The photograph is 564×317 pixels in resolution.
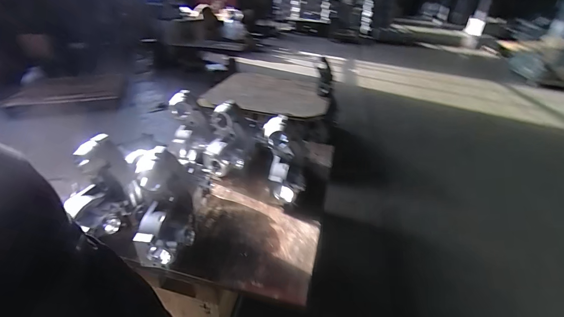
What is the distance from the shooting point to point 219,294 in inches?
37.14

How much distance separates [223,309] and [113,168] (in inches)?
34.33

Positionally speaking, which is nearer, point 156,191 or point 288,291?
point 288,291

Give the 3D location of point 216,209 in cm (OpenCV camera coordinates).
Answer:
(-28.4, 22.3, 119.7)

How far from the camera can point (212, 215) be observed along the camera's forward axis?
1.167 metres

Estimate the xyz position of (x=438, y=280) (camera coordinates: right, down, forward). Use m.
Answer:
(0.801, 0.625, 1.414)

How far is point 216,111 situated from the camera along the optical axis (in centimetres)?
137.3

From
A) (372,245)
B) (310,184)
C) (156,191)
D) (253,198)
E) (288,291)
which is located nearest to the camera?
(288,291)

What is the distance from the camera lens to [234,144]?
4.807 feet

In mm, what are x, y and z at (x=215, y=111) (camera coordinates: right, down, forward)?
(-337, -236, 1405)

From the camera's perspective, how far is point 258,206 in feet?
4.064

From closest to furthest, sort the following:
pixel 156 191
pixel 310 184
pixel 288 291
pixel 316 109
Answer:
pixel 288 291
pixel 156 191
pixel 310 184
pixel 316 109

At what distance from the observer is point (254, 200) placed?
1267mm

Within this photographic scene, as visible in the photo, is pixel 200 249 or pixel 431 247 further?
pixel 431 247

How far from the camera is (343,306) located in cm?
137.8

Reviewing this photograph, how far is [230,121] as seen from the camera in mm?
1381

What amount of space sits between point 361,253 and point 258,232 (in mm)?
752

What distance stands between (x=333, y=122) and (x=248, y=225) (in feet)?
6.370

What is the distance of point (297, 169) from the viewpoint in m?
1.268

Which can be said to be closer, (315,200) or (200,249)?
(200,249)

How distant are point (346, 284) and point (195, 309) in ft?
2.580

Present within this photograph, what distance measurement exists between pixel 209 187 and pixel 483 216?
203.4cm

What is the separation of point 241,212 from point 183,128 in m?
0.579
